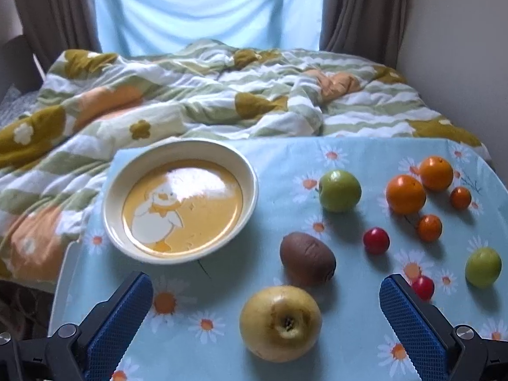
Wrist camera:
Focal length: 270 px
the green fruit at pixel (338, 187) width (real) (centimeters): 5.3
